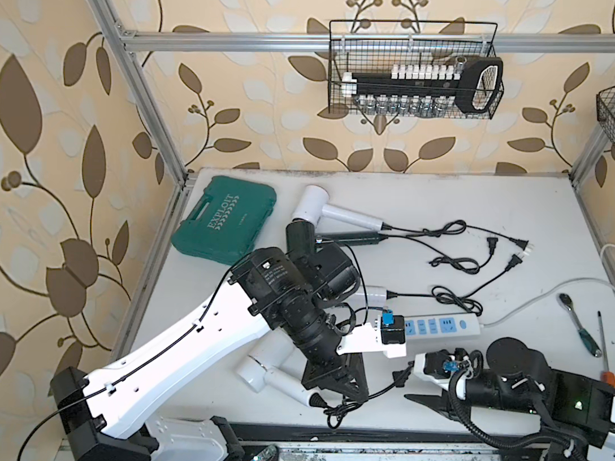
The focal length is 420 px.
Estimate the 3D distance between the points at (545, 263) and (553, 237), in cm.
8.9
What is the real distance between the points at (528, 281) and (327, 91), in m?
0.648
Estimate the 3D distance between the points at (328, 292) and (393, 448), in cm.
42.7
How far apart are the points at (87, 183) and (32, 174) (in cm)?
13.9
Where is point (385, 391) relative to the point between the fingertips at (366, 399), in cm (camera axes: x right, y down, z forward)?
2.8, -0.8, 0.7
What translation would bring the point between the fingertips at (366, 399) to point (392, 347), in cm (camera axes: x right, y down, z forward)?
3.3, -9.1, -5.3
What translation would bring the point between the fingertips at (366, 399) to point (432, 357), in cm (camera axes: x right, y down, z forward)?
9.4, -6.3, -0.9
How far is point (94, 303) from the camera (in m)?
0.885
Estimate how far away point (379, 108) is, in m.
0.896
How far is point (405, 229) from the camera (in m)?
1.092
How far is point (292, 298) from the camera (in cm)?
45.8
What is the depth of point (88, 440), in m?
0.379
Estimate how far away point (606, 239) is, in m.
1.140
